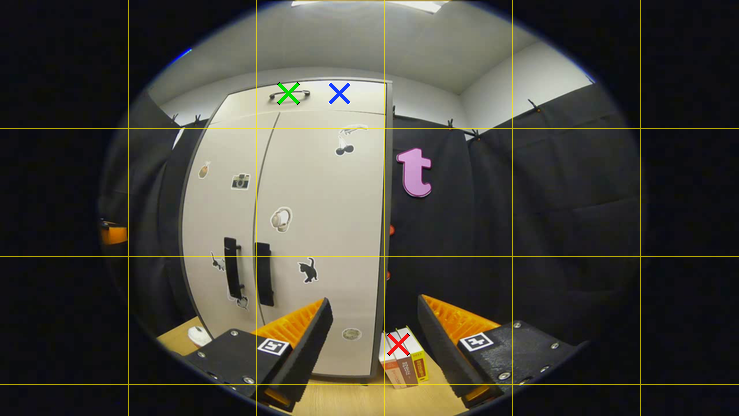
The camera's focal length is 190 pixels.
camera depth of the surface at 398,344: 0.388 meters.
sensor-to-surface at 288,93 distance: 0.345 meters.
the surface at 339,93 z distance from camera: 0.371 meters.
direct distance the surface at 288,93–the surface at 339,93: 0.136 meters.
